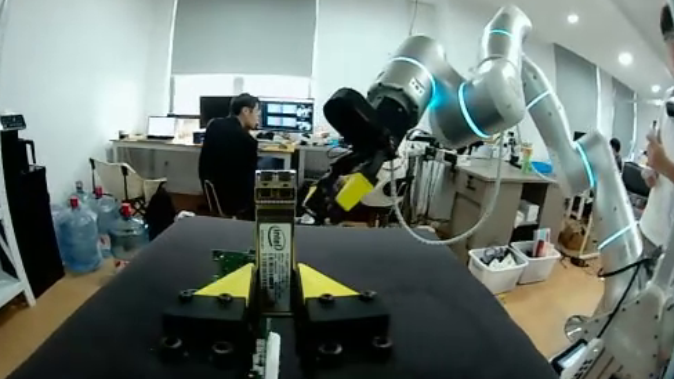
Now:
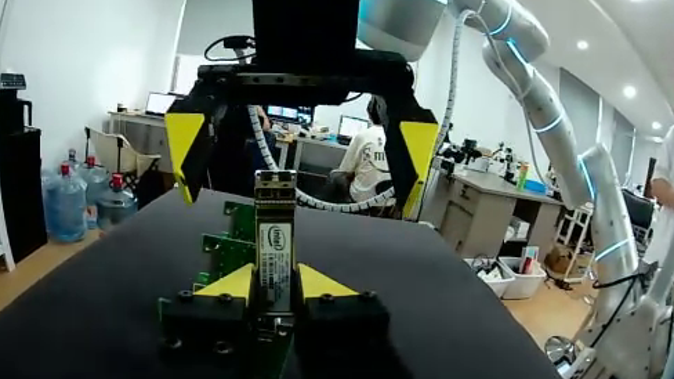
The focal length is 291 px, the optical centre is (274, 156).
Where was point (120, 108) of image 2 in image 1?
[122, 135]
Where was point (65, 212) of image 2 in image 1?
[79, 244]
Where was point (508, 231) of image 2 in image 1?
[518, 216]
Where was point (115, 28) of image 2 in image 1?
[107, 57]
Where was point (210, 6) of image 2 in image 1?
[200, 24]
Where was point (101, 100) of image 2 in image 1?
[102, 129]
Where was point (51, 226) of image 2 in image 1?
[67, 259]
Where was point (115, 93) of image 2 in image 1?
[115, 121]
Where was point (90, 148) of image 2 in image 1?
[96, 178]
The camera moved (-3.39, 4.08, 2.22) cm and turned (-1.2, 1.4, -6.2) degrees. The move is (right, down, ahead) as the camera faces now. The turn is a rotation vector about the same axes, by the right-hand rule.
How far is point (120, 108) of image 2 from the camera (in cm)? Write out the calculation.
In image 1: (122, 135)
Lens distortion: too large to triangulate
Depth ≈ 261.3 cm
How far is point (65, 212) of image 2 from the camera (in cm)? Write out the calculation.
In image 1: (79, 244)
Lens distortion: too large to triangulate
Depth ≈ 140.5 cm
